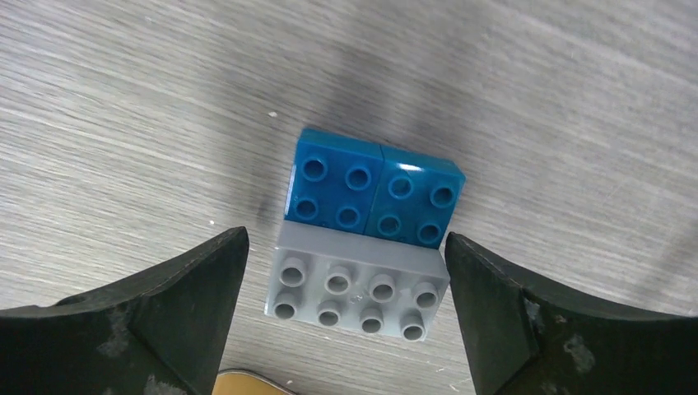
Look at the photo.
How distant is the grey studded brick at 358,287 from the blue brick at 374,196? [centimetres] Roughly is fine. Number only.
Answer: 3
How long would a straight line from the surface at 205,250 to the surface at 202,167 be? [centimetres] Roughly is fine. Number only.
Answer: 5
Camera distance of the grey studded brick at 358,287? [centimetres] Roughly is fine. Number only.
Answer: 13
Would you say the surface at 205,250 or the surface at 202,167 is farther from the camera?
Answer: surface at 202,167
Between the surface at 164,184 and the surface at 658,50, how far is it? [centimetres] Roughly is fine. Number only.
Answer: 21
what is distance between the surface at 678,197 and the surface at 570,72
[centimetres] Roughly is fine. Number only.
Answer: 8
